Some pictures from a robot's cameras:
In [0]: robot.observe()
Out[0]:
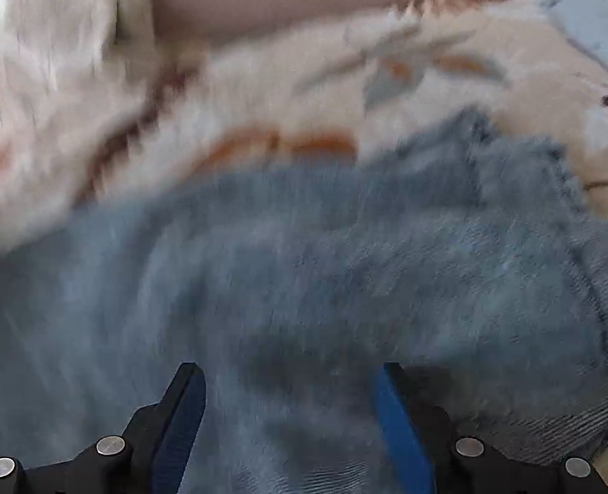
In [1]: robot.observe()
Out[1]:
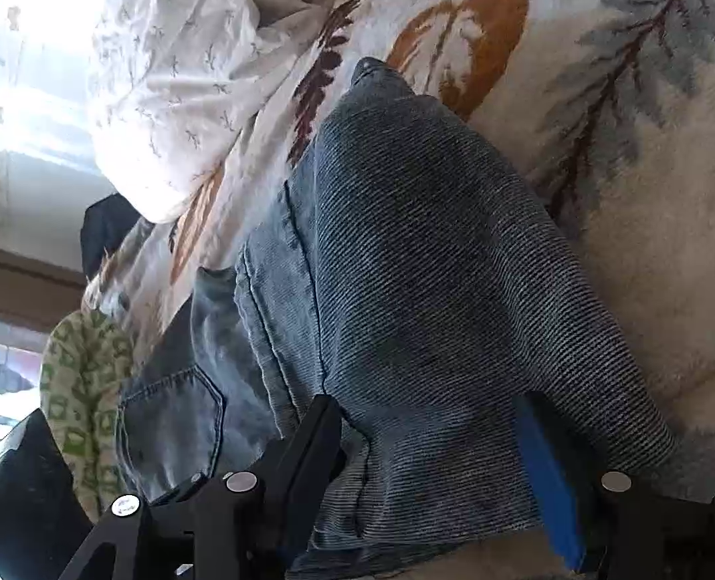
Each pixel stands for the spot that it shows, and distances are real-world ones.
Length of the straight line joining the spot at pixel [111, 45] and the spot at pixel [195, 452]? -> Approximately 51.7 centimeters.
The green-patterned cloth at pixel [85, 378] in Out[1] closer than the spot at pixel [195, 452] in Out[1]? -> No.
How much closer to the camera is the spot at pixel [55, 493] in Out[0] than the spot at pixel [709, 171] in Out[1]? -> 2.6 centimeters.
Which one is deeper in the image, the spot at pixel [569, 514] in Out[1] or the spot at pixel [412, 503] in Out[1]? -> The spot at pixel [412, 503] in Out[1].
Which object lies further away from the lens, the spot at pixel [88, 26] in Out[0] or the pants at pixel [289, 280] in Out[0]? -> The spot at pixel [88, 26] in Out[0].
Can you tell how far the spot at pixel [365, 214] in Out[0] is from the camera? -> Approximately 16.0 centimeters.
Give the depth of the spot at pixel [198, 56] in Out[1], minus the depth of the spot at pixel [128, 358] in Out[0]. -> 20.0 centimeters.
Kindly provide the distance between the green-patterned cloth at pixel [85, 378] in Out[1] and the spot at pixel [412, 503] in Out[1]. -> Approximately 66.7 centimeters.
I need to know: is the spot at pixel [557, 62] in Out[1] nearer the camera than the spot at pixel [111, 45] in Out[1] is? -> Yes.
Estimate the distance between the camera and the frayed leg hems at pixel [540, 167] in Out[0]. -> Approximately 16.0 centimeters.
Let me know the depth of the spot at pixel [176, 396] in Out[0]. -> Approximately 9.3 centimeters.
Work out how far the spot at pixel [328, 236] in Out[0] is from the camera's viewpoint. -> Approximately 15.6 centimeters.
